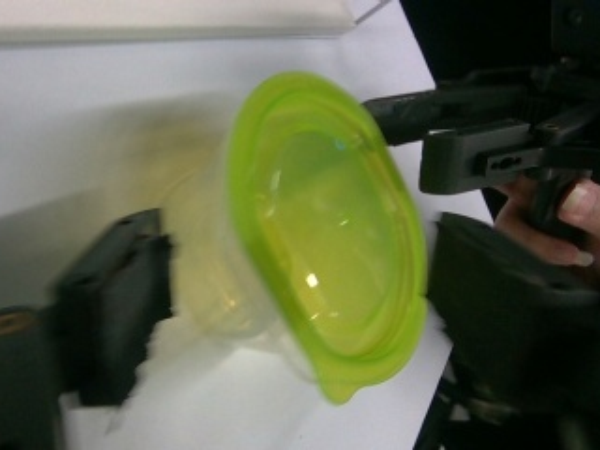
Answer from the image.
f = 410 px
Q1. Please compare point (480, 237) and point (334, 285) and say which is nearer to the camera.
A1. Point (480, 237).

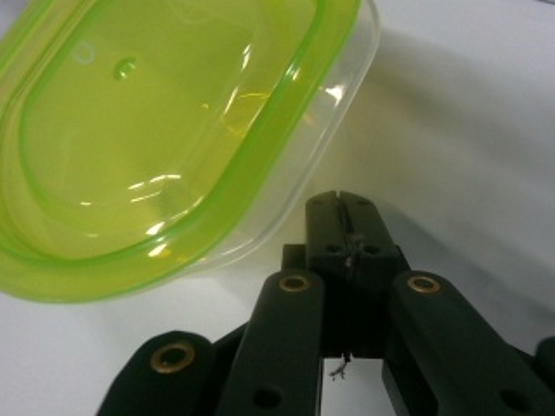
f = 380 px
Q2. Please compare point (443, 78) and point (547, 201) and say which is nearer to the camera.
A2. Point (547, 201).

